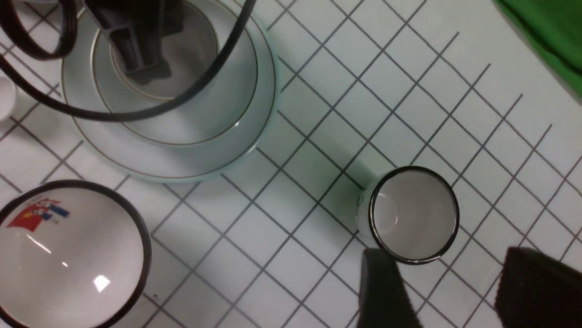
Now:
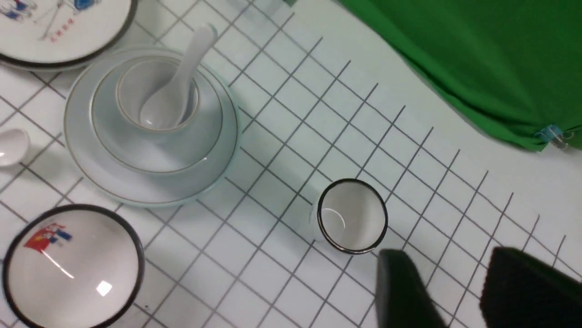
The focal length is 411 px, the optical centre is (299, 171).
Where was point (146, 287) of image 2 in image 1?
[155, 275]
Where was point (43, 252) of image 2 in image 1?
[34, 231]
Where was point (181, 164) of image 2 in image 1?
[202, 134]
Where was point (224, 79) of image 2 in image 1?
[262, 20]
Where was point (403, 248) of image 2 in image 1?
[466, 244]
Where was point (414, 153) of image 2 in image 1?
[494, 126]
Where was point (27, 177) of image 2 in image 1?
[19, 136]
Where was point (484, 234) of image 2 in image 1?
[566, 233]
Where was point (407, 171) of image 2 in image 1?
[483, 149]
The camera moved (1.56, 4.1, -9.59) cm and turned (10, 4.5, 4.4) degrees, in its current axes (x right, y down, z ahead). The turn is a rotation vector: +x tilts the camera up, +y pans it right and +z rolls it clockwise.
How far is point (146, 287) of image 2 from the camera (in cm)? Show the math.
Match in image 1: (155, 275)
Lens distortion: small
Corrected for the turn = (155, 275) rotated by (-10, -4.5, -4.4) degrees = (119, 374)
Shift in y = 374 − 287 = 87 px
Pixels from centre = 374 − 171 = 203 px
Depth = (focal length × move down − pixels from centre × move ahead) / shift = (411 × 4.1 − 203 × (-9.59)) / 87 = (1685.1 − (-1946.77)) / 87 = 3631.87 / 87 = 41.7 cm
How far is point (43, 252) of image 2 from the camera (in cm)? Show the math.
Match in image 1: (34, 231)
Lens distortion: small
Corrected for the turn = (34, 231) rotated by (-10, -4.5, -4.4) degrees = (-20, 337)
Shift in y = 337 − 252 = 85 px
Pixels from centre = 337 − 171 = 166 px
Depth = (focal length × move down − pixels from centre × move ahead) / shift = (411 × 4.1 − 166 × (-9.59)) / 85 = (1685.1 − (-1591.94)) / 85 = 3277.04 / 85 = 38.6 cm
